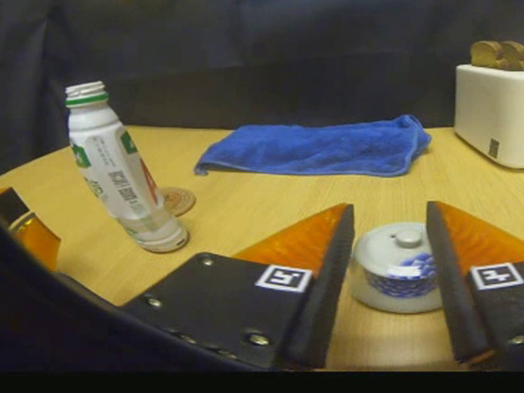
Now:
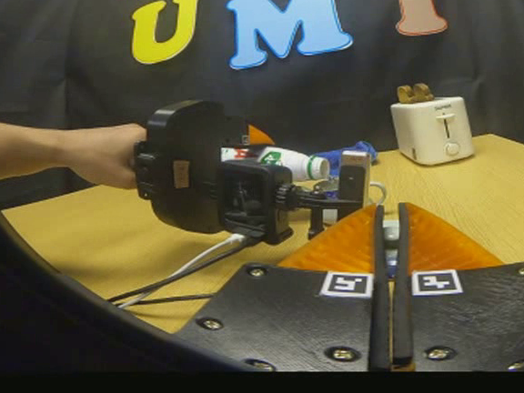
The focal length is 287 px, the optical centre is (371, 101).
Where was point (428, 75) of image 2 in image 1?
[503, 32]
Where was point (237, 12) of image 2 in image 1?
out of view
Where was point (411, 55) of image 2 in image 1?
[486, 5]
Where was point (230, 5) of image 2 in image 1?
out of view
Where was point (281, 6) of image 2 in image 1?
out of view
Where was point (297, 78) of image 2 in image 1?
[323, 14]
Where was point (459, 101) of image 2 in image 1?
out of view
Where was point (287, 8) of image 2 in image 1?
out of view
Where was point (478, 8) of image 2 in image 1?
out of view
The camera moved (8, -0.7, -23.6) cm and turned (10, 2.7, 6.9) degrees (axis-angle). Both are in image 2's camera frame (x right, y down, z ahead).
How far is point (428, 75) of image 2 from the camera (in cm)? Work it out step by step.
Same point in image 1: (503, 32)
Lens distortion: too large to triangulate
Depth: about 79.9 cm
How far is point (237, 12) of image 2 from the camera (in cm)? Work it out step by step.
Same point in image 1: out of view, so can't triangulate
Depth: about 78.7 cm
